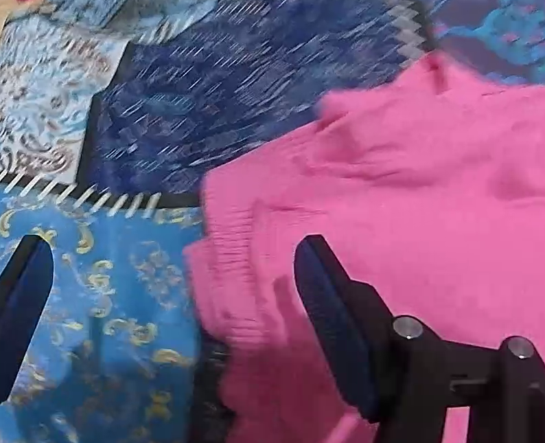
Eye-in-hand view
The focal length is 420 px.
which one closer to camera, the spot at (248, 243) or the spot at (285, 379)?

The spot at (285, 379) is closer.

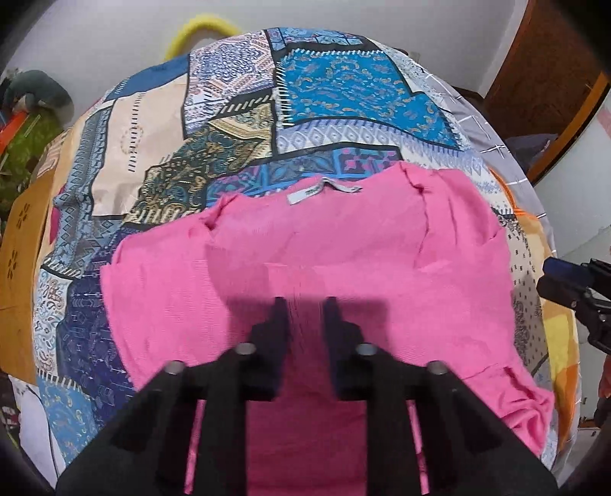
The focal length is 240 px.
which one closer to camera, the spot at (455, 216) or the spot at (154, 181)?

The spot at (455, 216) is closer.

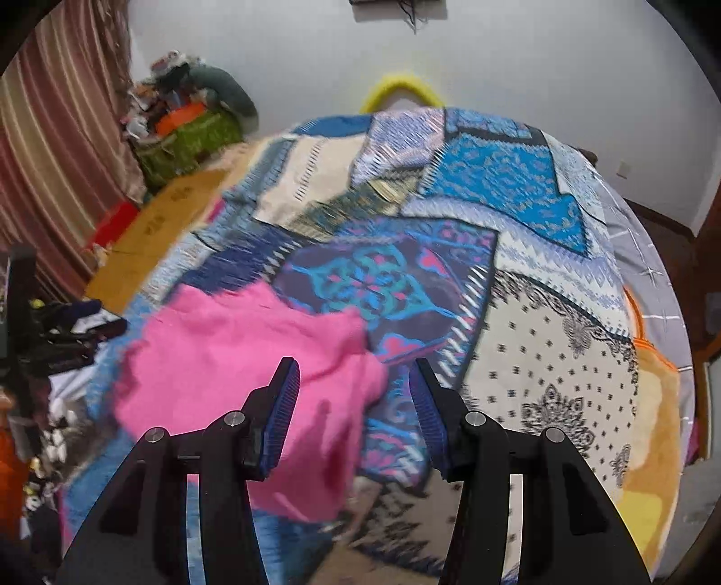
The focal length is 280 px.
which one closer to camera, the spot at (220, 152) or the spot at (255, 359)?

The spot at (255, 359) is closer.

